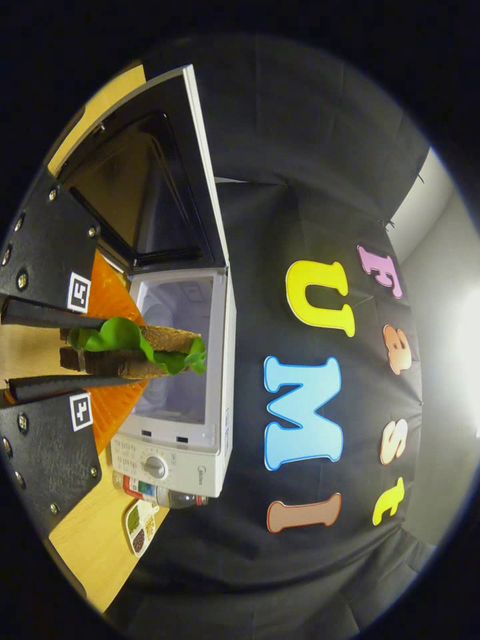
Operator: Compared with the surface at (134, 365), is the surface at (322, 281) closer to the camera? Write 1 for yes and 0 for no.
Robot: 0
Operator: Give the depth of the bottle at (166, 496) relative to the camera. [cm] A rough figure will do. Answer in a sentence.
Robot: From the viewpoint of this photo, the bottle at (166, 496) is 26 centimetres away.
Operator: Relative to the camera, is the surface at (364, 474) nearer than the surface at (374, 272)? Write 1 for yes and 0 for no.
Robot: 1
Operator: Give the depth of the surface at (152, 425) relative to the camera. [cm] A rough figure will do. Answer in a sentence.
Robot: From the viewpoint of this photo, the surface at (152, 425) is 31 centimetres away.
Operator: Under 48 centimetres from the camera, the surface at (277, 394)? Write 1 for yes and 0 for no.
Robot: 0
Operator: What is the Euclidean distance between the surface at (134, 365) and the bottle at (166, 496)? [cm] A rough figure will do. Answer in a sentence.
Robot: A straight line from the surface at (134, 365) to the bottle at (166, 496) would be 32 centimetres long.
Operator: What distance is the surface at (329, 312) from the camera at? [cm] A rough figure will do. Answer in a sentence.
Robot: Seen from the camera, the surface at (329, 312) lies at a depth of 72 centimetres.
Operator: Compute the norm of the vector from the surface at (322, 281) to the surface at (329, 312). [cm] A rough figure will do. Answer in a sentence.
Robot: The surface at (329, 312) lies at a distance from the surface at (322, 281) of about 12 centimetres.
